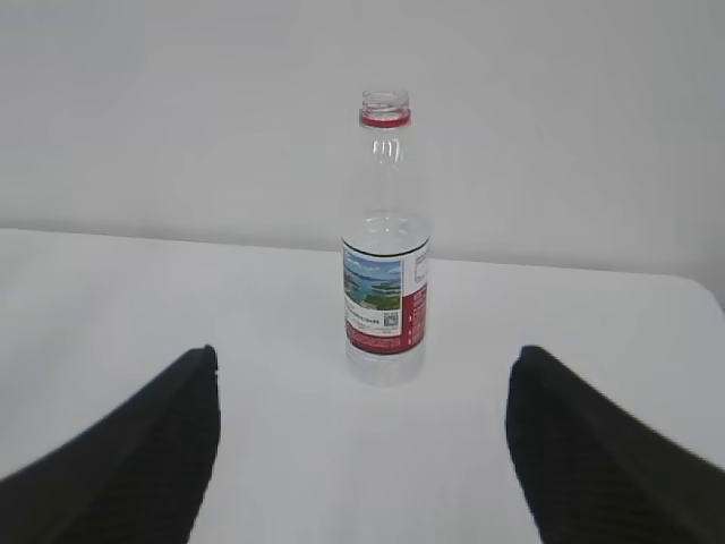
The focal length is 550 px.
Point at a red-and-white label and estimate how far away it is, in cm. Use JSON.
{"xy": [386, 288], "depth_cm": 37.9}
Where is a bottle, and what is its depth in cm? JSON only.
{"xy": [386, 226], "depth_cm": 36.0}
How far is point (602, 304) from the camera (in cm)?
51.8
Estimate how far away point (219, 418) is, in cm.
12.0
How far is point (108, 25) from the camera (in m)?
0.53
